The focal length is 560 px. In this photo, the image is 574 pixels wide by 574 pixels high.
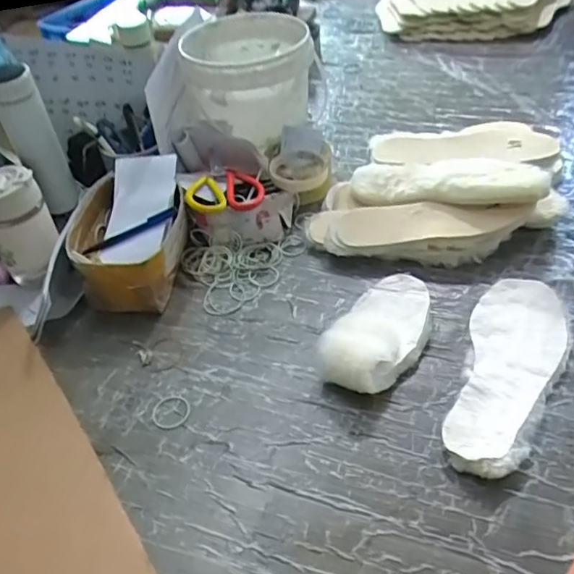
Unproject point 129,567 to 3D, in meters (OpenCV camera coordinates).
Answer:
(-0.137, 0.245, 0.489)

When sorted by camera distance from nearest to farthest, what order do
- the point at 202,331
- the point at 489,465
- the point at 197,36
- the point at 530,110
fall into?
the point at 489,465 < the point at 202,331 < the point at 197,36 < the point at 530,110

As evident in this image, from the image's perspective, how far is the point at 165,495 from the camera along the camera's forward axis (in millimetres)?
544

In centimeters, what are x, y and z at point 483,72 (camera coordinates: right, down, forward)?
(35.5, -38.9, 102.3)

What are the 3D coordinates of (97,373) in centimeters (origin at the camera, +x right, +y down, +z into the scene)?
(-22.4, 10.2, 66.2)

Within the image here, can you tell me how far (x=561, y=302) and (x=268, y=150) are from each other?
45.7 cm

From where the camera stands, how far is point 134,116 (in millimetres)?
855

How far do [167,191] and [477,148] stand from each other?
441 millimetres

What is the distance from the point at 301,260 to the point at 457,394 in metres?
0.286

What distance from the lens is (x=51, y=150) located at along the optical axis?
2.620ft

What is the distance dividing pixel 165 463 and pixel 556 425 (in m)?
0.393

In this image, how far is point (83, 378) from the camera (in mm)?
658

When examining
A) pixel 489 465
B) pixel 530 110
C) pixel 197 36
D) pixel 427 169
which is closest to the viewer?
pixel 489 465

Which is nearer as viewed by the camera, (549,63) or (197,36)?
(197,36)

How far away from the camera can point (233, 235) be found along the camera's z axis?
777 millimetres

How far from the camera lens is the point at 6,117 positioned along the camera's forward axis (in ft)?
2.483

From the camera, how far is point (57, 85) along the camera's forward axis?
0.869 metres

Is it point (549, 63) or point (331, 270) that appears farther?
point (549, 63)

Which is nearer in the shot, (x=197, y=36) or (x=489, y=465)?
(x=489, y=465)

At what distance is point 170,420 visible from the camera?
1.986 ft

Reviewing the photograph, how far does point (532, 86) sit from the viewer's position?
101.4cm

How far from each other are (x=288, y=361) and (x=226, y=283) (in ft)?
0.519

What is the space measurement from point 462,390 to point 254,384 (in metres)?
0.223
